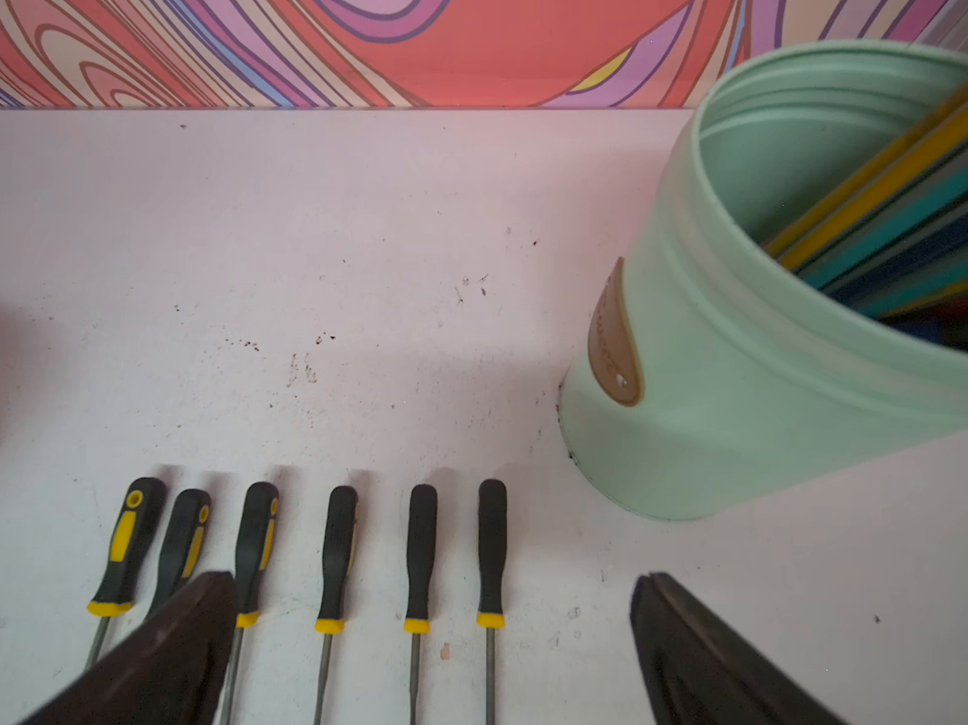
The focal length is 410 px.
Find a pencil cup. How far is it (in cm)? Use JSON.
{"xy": [736, 386], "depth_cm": 11.4}
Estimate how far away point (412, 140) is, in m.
0.36
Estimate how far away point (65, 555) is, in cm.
22.0
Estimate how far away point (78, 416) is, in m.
0.25
